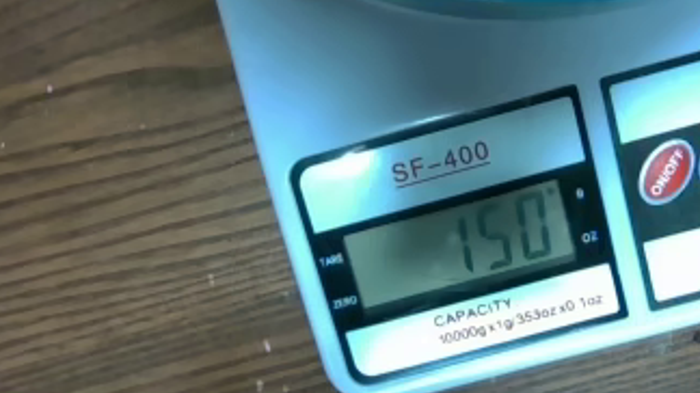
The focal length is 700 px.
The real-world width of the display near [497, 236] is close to 1.9 cm.
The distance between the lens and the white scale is 16.2 cm.
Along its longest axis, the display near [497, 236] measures 5.2 cm.
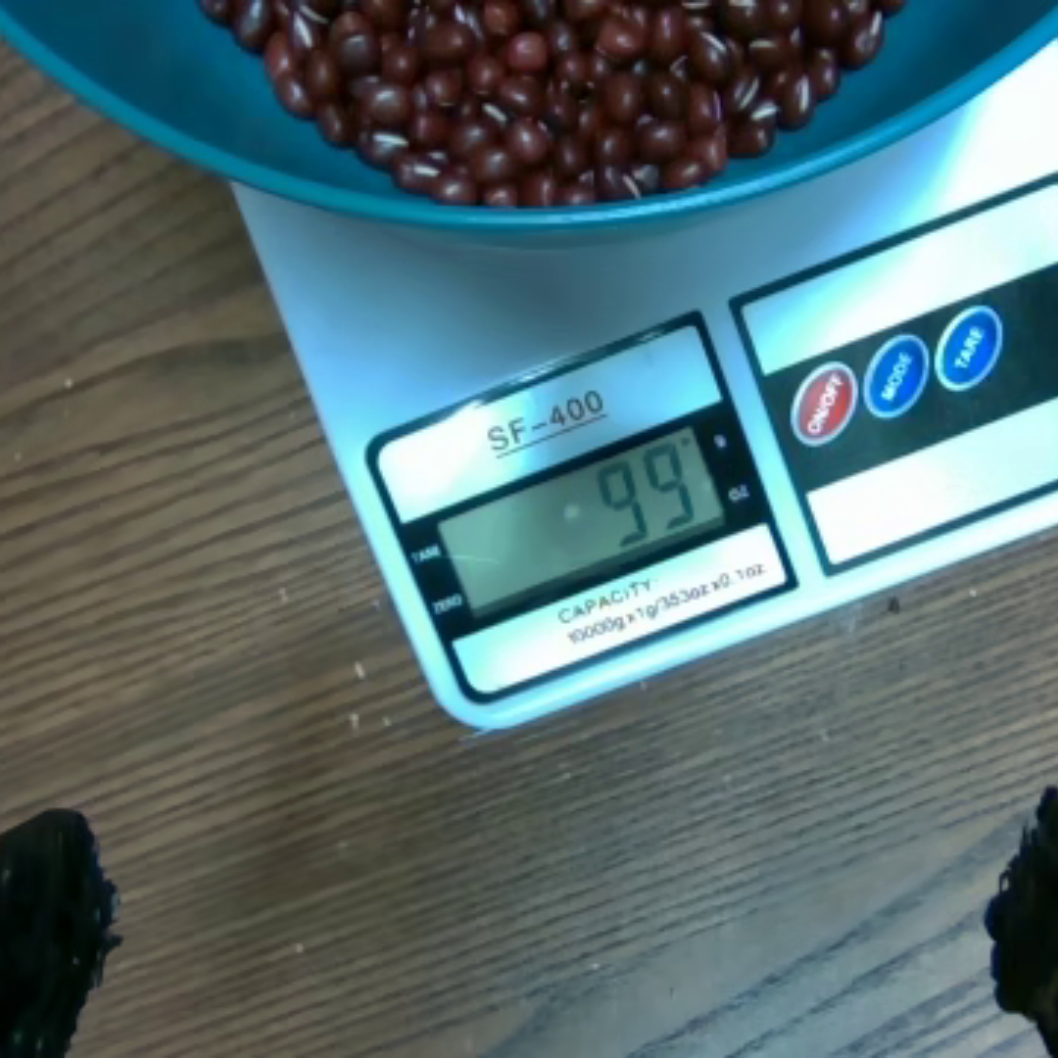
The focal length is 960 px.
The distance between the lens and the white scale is 18.0 cm.
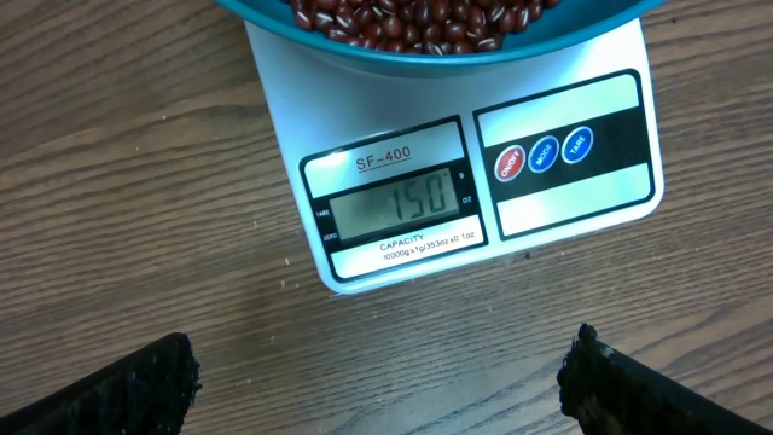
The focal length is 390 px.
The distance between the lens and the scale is 16.2 cm.
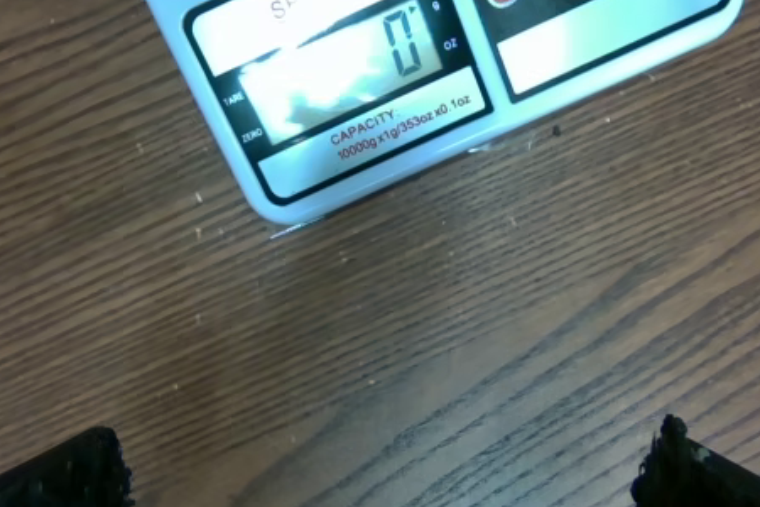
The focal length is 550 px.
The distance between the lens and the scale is 14.8 cm.
